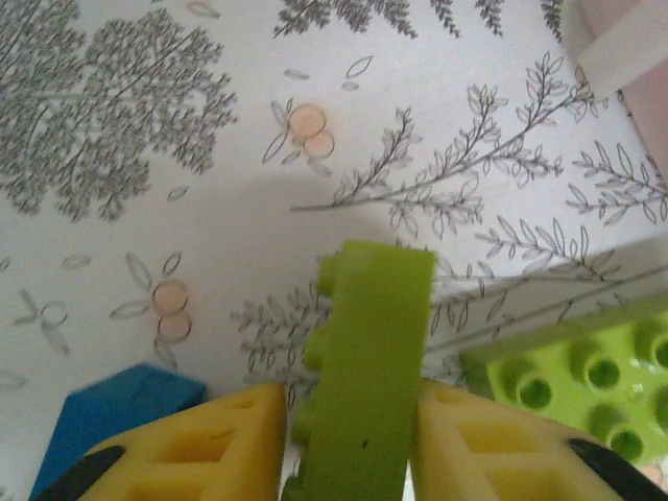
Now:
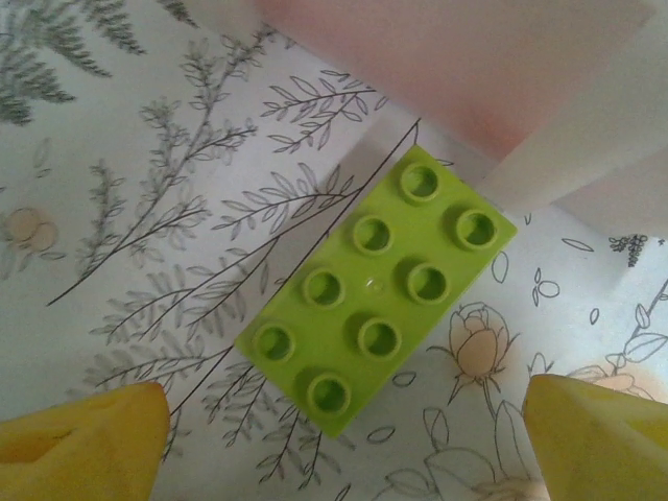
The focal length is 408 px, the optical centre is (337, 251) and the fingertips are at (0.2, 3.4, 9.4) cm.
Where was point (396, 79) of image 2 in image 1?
out of view
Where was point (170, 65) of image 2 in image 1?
[519, 62]
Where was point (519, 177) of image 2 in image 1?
out of view
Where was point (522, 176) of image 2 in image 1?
out of view
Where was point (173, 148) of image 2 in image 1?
[480, 140]
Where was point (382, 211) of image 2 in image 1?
out of view
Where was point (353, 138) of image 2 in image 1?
[639, 233]
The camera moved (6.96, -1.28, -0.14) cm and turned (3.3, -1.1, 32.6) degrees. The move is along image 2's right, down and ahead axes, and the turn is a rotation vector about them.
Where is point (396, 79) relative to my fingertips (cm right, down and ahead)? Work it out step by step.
In image 1: out of view, so can't triangulate
Depth ≈ 10.4 cm
Right of the camera = (x - centre x) · depth / focal length = (396 - 337) · 10.4 / 408 = 1.5 cm
Down from the camera = (y - centre y) · depth / focal length = (79 - 251) · 10.4 / 408 = -4.4 cm
Offset = (right, down, depth) - fingertips = (1.5, -4.4, 10.4) - (0.2, 3.4, 9.4) = (1.3, -7.8, 1.0) cm
Between the fingers? no
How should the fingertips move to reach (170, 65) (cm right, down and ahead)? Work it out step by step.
In image 1: (519, 62)
Lens distortion: small
Without the rotation = (519, 62) rotated by (-3.3, 1.1, -32.6) degrees = (401, 20)
Shift in x = 401 - 170 = 231 px
Pixels from centre = 401 - 337 = 64 px
Depth = (focal length · move right - pixels from centre · move ahead) / shift = (408 · 6.96 - 64 · (-0.14)) / 231 = (2839.68 - (-8.96)) / 231 = 2848.64 / 231 = 12.3 cm
Right of the camera = (x - centre x) · depth / focal length = (170 - 337) · 12.3 / 408 = -5.0 cm
Down from the camera = (y - centre y) · depth / focal length = (65 - 251) · 12.3 / 408 = -5.6 cm
Offset = (right, down, depth) - fingertips = (-5.0, -5.6, 12.3) - (0.2, 3.4, 9.4) = (-5.2, -9.0, 2.9) cm
Between the fingers? no
